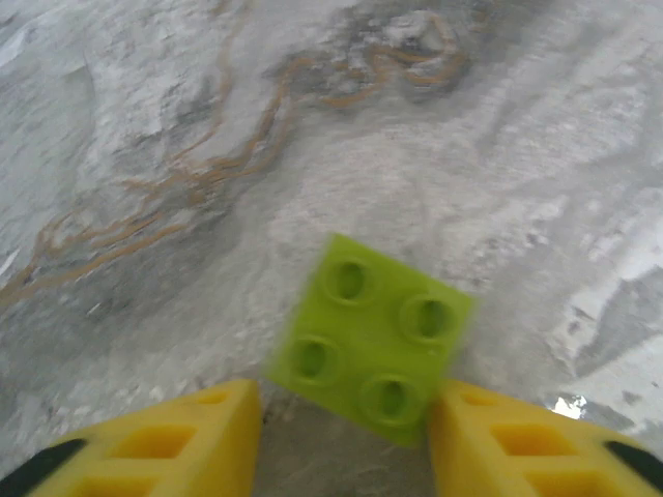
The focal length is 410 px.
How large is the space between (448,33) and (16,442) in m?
0.147

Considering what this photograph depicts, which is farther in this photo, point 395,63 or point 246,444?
point 395,63

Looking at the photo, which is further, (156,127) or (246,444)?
(156,127)

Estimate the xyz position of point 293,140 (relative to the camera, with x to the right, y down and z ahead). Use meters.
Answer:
(-0.011, -0.027, 0.103)

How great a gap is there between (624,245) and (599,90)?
0.040m

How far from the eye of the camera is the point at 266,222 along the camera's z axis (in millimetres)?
101

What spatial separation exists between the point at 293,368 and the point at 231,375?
25 millimetres

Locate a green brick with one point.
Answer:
[371, 339]

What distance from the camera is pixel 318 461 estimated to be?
94 millimetres

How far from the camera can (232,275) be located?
0.326ft

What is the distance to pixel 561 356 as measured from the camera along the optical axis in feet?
0.310

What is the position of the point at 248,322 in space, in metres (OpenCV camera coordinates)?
(-0.021, 0.018, 0.098)

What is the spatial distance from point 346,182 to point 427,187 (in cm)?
2.0

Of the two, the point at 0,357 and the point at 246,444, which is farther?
the point at 0,357

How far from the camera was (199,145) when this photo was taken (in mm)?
103

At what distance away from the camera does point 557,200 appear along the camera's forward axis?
9.9 centimetres

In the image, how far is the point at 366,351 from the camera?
78 mm

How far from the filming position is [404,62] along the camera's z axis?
104mm
